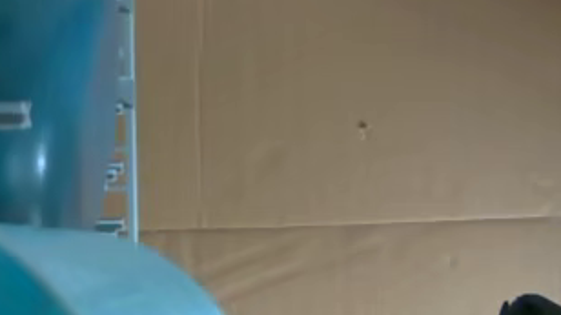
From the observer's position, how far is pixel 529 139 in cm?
75.3

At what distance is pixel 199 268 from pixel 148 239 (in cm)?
6.9

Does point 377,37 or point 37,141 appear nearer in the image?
point 37,141

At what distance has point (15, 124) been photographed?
0.722 feet

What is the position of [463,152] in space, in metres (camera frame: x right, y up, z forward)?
(0.219, 0.008, 0.742)

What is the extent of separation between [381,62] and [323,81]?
0.074m

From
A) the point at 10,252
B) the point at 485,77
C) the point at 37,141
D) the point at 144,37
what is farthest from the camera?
the point at 485,77

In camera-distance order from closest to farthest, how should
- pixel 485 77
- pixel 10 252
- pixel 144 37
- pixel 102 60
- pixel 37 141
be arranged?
pixel 10 252 < pixel 37 141 < pixel 102 60 < pixel 144 37 < pixel 485 77

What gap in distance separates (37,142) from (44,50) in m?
0.041

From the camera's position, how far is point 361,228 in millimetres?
729

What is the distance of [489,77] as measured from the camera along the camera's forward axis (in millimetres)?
742

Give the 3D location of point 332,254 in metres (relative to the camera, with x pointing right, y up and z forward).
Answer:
(0.059, -0.114, 0.725)

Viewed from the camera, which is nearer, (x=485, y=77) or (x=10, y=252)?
(x=10, y=252)

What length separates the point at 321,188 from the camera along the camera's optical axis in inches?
28.33

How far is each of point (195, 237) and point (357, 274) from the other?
0.199m

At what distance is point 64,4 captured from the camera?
260 millimetres

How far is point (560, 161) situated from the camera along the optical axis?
0.760m

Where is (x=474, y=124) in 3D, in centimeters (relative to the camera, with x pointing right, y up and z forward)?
(23.2, 4.1, 74.2)

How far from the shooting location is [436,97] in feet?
2.409

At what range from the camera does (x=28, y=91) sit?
235 mm

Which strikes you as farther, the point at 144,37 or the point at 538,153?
the point at 538,153

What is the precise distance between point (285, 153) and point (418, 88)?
0.180m

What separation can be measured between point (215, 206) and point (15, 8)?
1.571 ft
